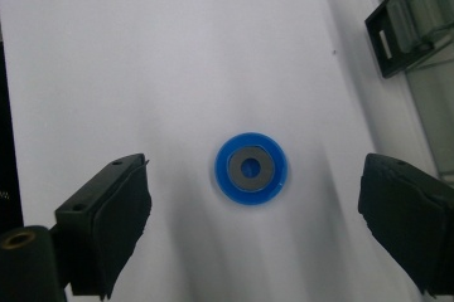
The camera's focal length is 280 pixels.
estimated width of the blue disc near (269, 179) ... 3 centimeters
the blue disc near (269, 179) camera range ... 11 centimeters
